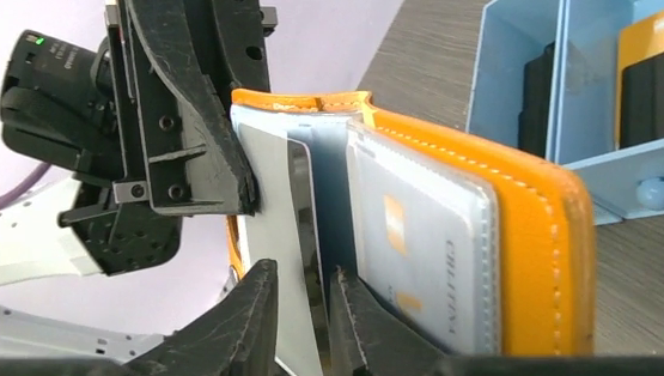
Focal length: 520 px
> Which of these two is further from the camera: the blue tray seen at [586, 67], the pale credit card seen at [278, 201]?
The blue tray, I'd say.
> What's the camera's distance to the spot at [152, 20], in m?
0.208 meters.
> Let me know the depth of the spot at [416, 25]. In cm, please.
The depth is 64.3 centimeters.
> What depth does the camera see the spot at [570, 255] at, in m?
Its depth is about 0.082 meters.
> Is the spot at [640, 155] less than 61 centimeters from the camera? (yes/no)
Yes.
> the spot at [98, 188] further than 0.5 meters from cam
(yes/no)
No.
